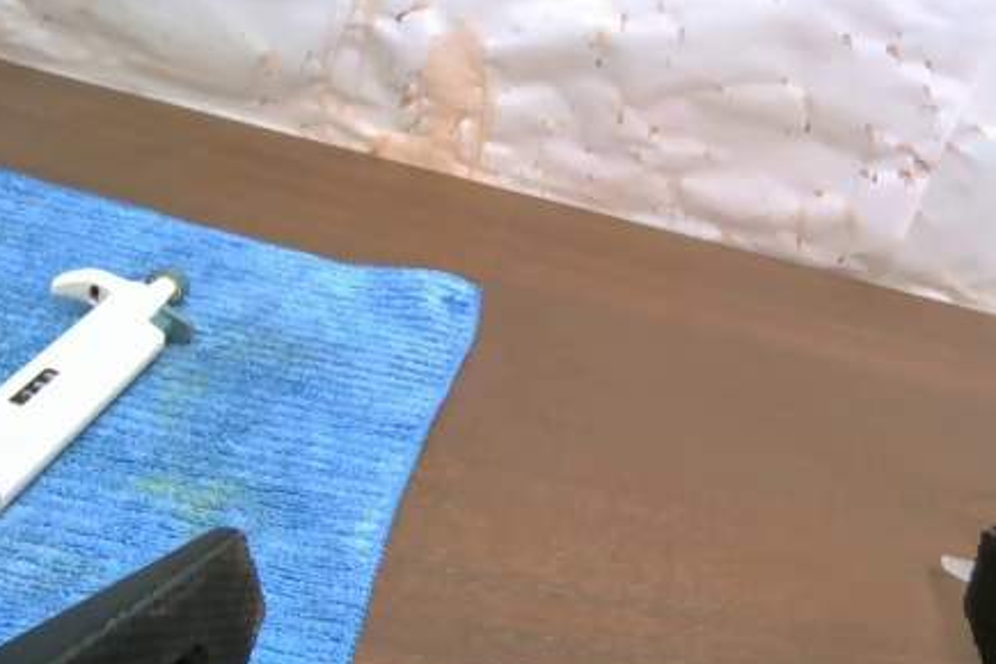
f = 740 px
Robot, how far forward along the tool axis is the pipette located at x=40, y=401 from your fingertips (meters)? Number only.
0.148
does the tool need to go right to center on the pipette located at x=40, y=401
Nope.
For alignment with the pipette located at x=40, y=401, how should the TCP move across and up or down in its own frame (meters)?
0.221 to the left, 0.085 down
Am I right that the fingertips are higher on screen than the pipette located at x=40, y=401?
Nope.
